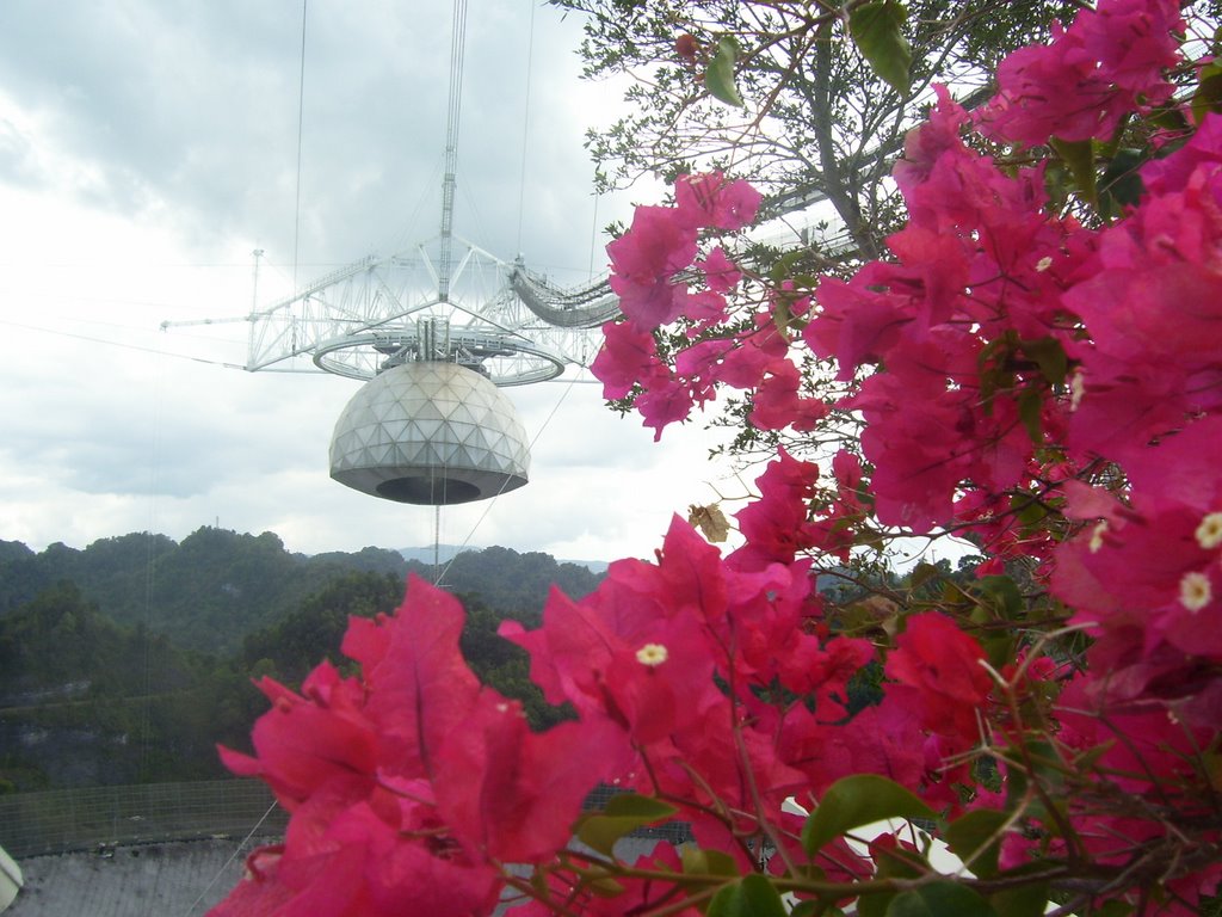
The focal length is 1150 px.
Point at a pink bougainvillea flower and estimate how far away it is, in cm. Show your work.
Pixel: (940, 675)
Endpoints: (914, 615), (971, 744)
Size in the image = sqrt((971 - 914)**2 + (744 - 615)**2) = 141 px
Actual size ~ 4.5 cm
Depth = focal length * actual size / size in the image = 1150 * 4.5 / 141 = 36.7 cm
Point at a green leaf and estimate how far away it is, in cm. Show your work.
Pixel: (859, 808)
Endpoints: (803, 826), (911, 793)
Size in the image = sqrt((911 - 803)**2 + (826 - 793)**2) = 113 px
Actual size ~ 3.4 cm
Depth = focal length * actual size / size in the image = 1150 * 3.4 / 113 = 34.6 cm
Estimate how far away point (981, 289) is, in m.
0.40
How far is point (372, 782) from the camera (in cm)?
33.6
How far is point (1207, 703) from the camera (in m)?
0.33
